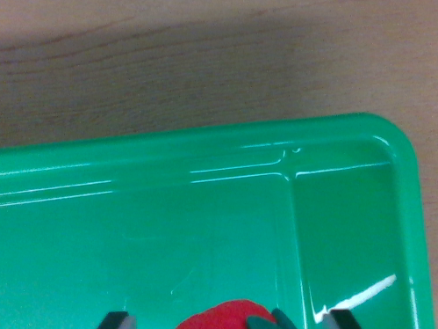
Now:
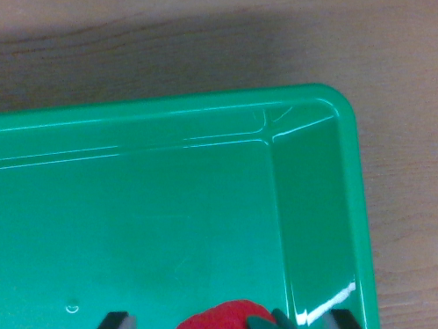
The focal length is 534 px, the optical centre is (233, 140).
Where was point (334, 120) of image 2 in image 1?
[390, 165]
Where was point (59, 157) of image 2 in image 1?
[29, 196]
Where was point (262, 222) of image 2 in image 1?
[281, 274]
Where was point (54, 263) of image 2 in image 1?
[24, 328]
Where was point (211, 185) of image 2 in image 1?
[219, 229]
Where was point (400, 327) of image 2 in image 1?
out of view
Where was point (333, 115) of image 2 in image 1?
[389, 159]
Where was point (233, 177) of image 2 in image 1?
[246, 219]
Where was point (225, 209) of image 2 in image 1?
[235, 259]
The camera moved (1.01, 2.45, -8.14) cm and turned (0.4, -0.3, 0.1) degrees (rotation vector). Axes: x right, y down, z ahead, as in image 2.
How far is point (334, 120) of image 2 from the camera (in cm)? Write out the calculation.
In image 1: (390, 165)
Lens distortion: small
Corrected for the turn = (390, 165) rotated by (-0.4, 0.3, -0.1) degrees = (393, 169)
Parallax in x = 393 - 334 = 59 px
Pixels from centre = 393 - 233 = 160 px
Depth = (focal length · move right - pixels from centre · move ahead) / parallax = (534 · 1.01 - 160 · (-8.14)) / 59 = (539.34 - (-1302.4)) / 59 = 1841.74 / 59 = 31.2 cm
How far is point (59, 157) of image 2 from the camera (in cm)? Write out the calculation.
In image 1: (29, 196)
Lens distortion: small
Corrected for the turn = (29, 196) rotated by (-0.4, 0.3, -0.1) degrees = (32, 200)
Parallax in y = 200 - 157 = 43 px
Pixels from centre = 200 - 140 = 60 px
Depth = (focal length · move down - pixels from centre · move ahead) / parallax = (534 · 2.45 - 60 · (-8.14)) / 43 = (1308.3 - (-488.4)) / 43 = 1796.7 / 43 = 41.8 cm
